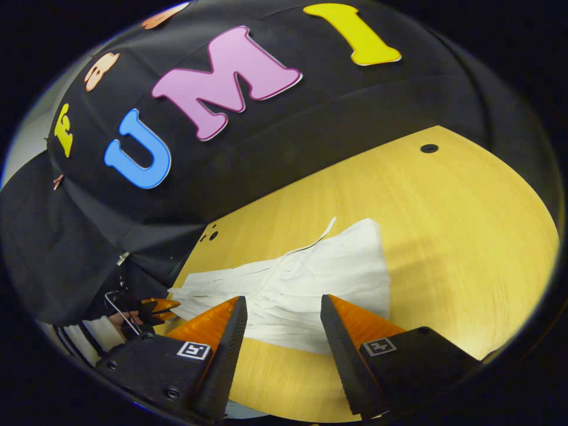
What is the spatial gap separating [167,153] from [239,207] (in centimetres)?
40.3

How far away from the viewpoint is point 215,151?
0.557 metres

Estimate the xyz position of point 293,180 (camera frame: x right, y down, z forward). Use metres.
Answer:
(0.035, -0.132, 0.672)

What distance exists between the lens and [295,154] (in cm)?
58.4

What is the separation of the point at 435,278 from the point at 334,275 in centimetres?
17.4

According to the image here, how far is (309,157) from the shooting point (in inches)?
23.27

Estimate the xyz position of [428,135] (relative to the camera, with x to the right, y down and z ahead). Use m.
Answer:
(0.494, -0.303, 0.456)

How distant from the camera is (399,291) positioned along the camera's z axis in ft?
0.735

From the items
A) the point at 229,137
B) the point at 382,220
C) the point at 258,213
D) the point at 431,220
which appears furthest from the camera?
the point at 258,213

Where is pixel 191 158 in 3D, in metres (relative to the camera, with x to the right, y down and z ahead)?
(-0.310, -0.213, 0.566)

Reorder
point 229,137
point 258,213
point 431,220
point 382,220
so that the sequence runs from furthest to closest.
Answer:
point 258,213 > point 229,137 > point 382,220 > point 431,220

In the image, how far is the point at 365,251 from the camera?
0.303m

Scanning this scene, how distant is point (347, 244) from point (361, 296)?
0.122 m

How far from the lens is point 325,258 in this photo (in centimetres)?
34.5

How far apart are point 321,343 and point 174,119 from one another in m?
0.719

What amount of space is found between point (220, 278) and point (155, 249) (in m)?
0.709

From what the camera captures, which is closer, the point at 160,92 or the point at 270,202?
the point at 160,92

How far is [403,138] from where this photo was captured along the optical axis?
52.3 cm

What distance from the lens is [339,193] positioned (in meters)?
0.519

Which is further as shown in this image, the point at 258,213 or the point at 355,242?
the point at 258,213

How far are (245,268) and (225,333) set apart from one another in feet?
1.300

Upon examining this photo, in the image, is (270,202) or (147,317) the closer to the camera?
(147,317)

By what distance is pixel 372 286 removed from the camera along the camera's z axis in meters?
0.248
